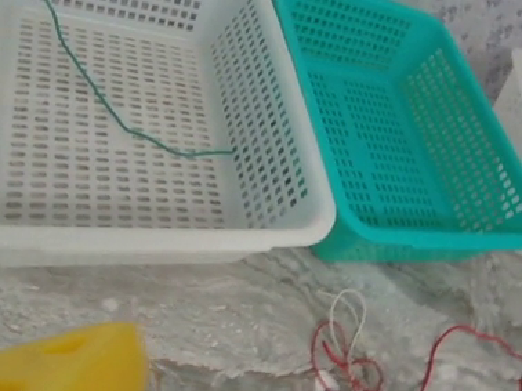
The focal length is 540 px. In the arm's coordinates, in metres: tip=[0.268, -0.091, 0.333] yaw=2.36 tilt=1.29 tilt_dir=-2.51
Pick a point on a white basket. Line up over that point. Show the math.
White basket: at (25, 173)
Where the gripper would land: below the picture
Offset right in the picture: about -0.119 m
Offset up in the picture: about 0.245 m
Picture right, in the arm's axes = (cos(yaw), sin(yaw)) = (cos(2.36), sin(2.36)) = (-0.710, 0.704)
Picture up, in the arm's axes = (-sin(yaw), cos(yaw)) = (-0.704, -0.710)
Move = offset right * picture right + offset up * picture up = -0.119 * (-0.710, 0.704) + 0.245 * (-0.704, -0.710) = (-0.088, -0.258) m
Target = tip + move = (0.268, -0.091) + (-0.088, -0.258) = (0.180, -0.349) m
Distance to move = sqrt((-0.088)^2 + (-0.258)^2) = 0.273 m
Lined up already (within 0.02 m)? 0.273 >= 0.02, so no
